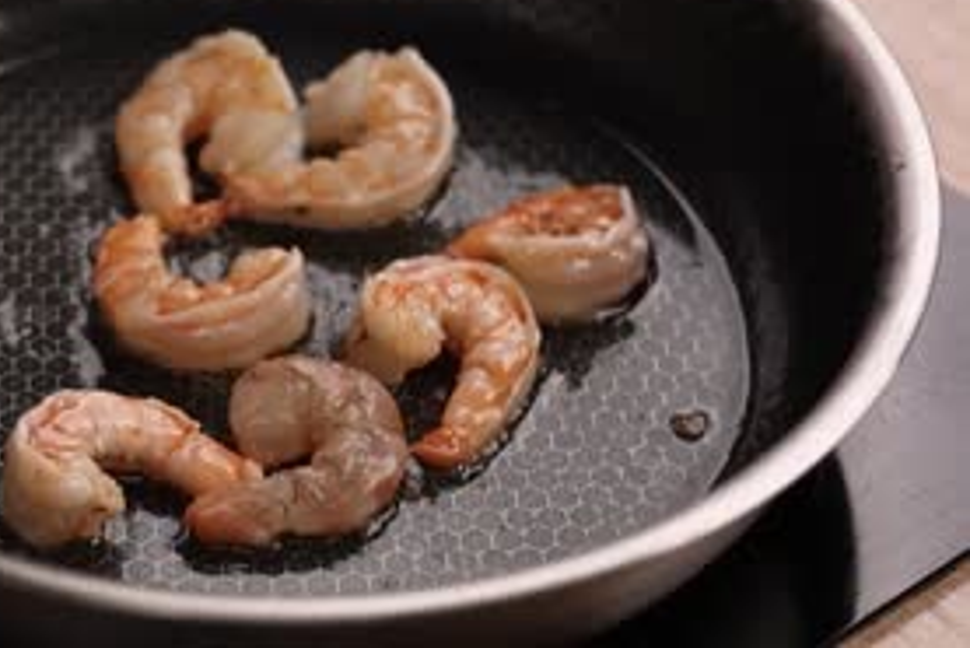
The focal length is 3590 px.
what length is the shrimp @ x=99, y=450
I need it in centimeters. 5.2
